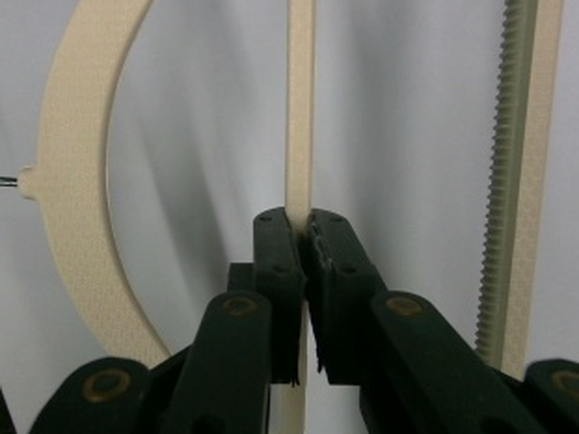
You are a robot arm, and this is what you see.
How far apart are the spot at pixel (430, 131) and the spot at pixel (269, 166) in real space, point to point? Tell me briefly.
Around 5.9 centimeters, point to point.
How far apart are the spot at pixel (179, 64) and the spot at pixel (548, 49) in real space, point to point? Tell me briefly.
Around 11.3 centimeters, point to point.
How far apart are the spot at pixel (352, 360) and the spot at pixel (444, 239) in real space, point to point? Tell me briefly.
Around 9.0 centimeters, point to point.
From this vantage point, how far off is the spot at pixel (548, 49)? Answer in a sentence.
It's about 8.7 centimeters away.
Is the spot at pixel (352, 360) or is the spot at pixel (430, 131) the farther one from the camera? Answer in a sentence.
The spot at pixel (430, 131) lies farther out.
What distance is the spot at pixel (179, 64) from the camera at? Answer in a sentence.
I'd say 14.6 centimeters.
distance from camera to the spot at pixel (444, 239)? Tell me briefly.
Estimated at 15.1 centimeters.
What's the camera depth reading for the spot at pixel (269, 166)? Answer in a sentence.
It's roughly 14.9 centimeters from the lens.
